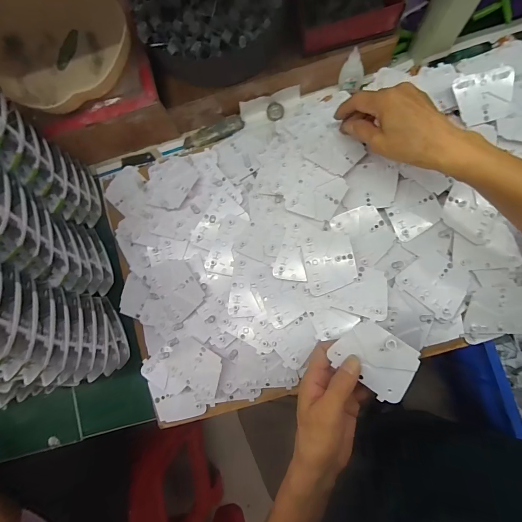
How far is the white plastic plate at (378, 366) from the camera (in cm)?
31.8
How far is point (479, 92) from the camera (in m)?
0.42
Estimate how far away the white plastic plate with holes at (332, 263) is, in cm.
40.4
